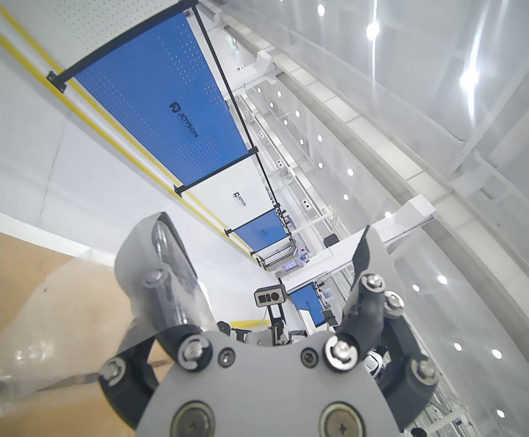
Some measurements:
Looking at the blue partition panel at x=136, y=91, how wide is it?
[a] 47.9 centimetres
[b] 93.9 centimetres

b

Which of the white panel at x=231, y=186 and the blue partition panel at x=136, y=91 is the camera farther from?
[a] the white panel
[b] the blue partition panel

a

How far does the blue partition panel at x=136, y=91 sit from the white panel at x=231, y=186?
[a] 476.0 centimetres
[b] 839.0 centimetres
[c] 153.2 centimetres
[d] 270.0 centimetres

c

